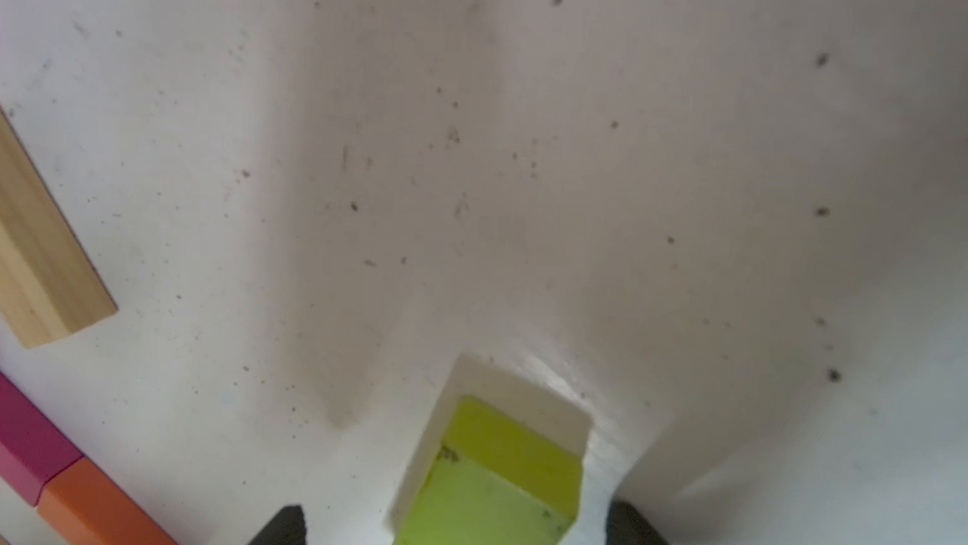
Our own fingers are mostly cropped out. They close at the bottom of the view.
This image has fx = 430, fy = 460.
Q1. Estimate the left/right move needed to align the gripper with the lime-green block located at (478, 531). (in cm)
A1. Something like 0.5 centimetres right.

